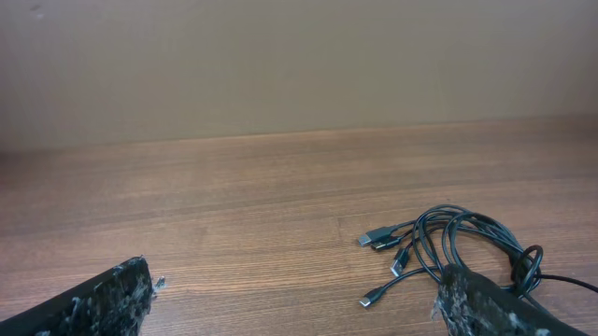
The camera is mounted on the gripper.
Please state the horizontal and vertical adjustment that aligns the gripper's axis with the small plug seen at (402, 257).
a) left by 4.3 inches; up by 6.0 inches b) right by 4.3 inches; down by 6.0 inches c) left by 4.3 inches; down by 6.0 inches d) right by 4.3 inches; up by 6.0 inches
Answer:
b) right by 4.3 inches; down by 6.0 inches
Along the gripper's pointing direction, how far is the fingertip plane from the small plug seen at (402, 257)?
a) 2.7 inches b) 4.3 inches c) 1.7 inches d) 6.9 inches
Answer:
d) 6.9 inches
